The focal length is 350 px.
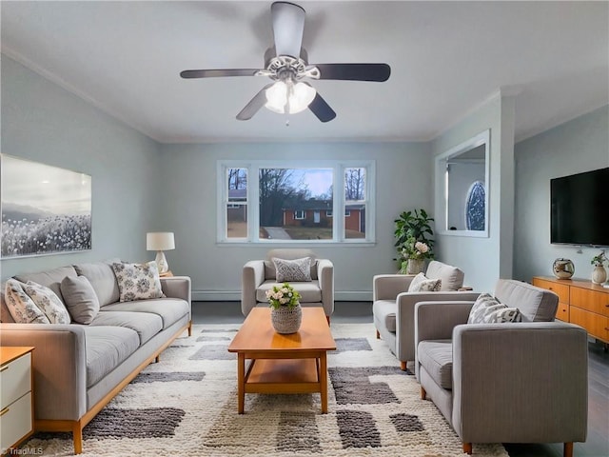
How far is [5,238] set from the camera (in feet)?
8.82

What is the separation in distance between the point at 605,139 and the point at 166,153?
5.91 m

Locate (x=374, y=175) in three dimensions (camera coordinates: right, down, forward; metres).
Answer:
(1.14, -0.86, 5.73)

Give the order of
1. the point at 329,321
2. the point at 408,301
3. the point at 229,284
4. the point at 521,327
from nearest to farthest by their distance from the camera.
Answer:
1. the point at 521,327
2. the point at 408,301
3. the point at 329,321
4. the point at 229,284

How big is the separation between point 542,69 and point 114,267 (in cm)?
443

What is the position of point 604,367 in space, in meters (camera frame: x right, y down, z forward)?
(2.59, 1.20, 3.04)

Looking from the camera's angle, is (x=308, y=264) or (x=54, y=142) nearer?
(x=54, y=142)

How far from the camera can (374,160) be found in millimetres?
5730

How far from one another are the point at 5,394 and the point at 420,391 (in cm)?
247

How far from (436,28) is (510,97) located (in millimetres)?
1645

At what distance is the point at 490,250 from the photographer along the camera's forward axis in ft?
12.5

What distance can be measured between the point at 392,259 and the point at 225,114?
11.0ft

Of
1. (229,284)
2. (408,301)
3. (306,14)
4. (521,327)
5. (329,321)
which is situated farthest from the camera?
(229,284)

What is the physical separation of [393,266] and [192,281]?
3.29 meters

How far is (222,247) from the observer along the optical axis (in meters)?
5.76

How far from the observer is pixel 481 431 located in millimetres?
1838

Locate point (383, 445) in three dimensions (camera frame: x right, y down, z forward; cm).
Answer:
(44, 120, 196)

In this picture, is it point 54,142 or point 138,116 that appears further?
point 138,116

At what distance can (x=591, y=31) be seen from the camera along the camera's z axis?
250 centimetres

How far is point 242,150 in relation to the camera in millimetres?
5750

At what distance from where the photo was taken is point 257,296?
13.8 ft

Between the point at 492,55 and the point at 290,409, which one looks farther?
the point at 492,55

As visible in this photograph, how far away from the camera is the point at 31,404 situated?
189 centimetres
